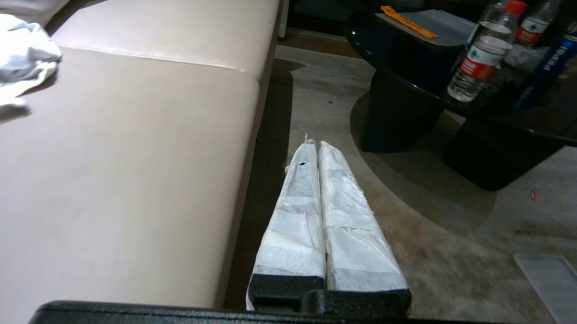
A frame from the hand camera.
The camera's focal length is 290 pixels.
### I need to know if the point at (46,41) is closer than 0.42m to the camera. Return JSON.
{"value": false}

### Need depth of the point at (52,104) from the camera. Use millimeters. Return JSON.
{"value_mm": 460}

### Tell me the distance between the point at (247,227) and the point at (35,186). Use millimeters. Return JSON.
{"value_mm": 571}

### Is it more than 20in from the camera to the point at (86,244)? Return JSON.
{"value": false}

